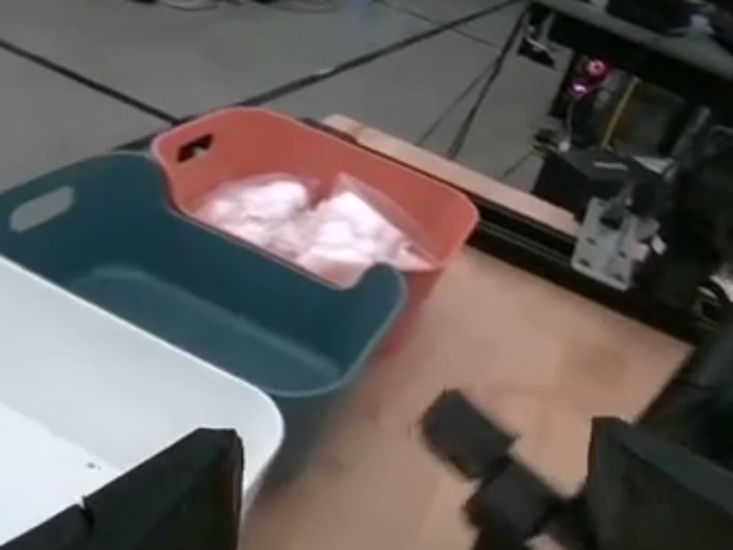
Can you tell how far pixel (x=688, y=507) is from the camera? Tell me briefly. 0.078 m, roughly.
How much distance separates the camera from pixel (x=601, y=327)? Tell me briefly. Maybe 0.578 m.
Of pixel (x=279, y=422) and pixel (x=727, y=109), which one is farther from the camera? Answer in a sentence. Pixel (x=727, y=109) is deeper.
How far is pixel (x=601, y=327) from pixel (x=688, y=507)? Tell me briefly. Around 0.523 m.
which is deeper pixel (x=642, y=14) or pixel (x=647, y=494)
Answer in a sentence. I think pixel (x=642, y=14).
What depth would a depth sensor at the camera report for pixel (x=281, y=66)? Tell me briefly. 3.611 m, roughly.
